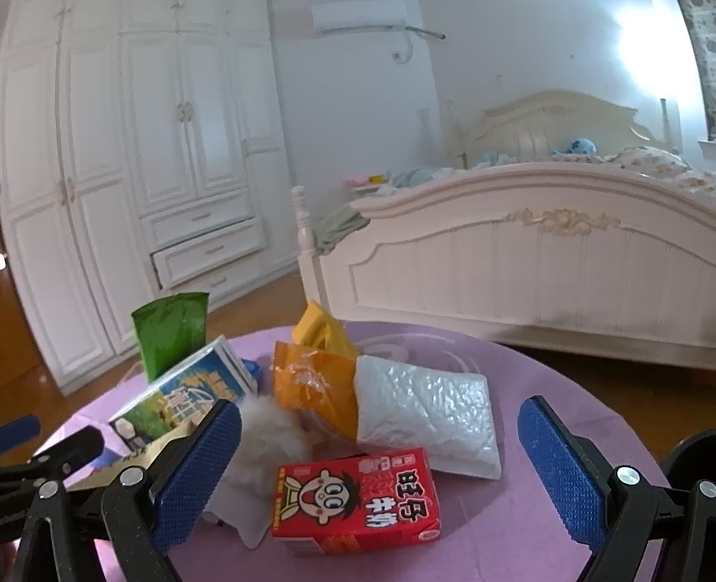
1. How far off is point (102, 299) from whoever took this picture, in feet?
5.1
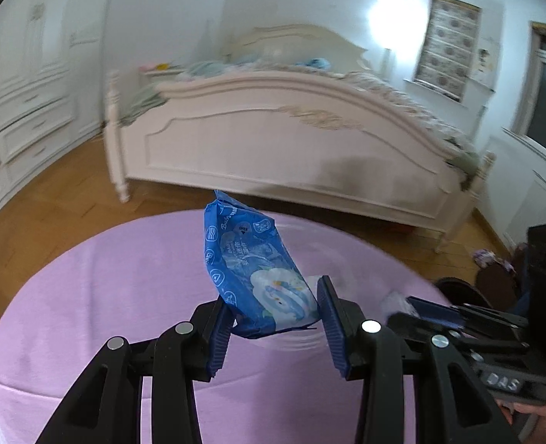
2. How far off is point (305, 357) from whoever took this picture, in feet?
0.6
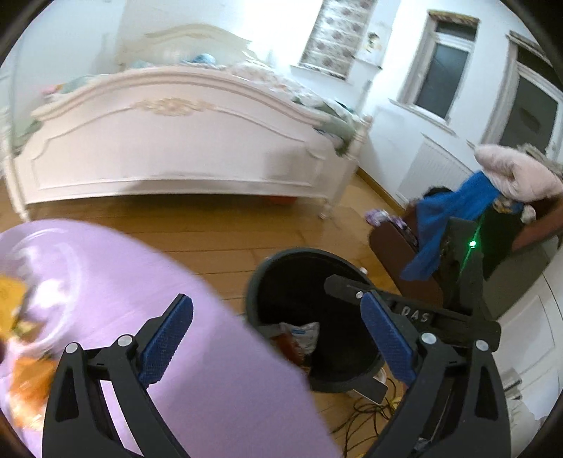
3. How far off is point (236, 296) from whoever took this picture, in feet?
2.7
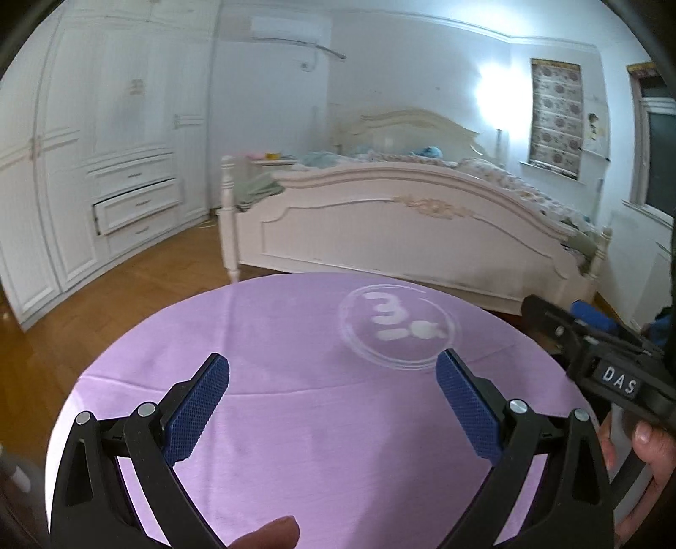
4. How far off is point (449, 273) from whoever took this picture, in feet?
3.5
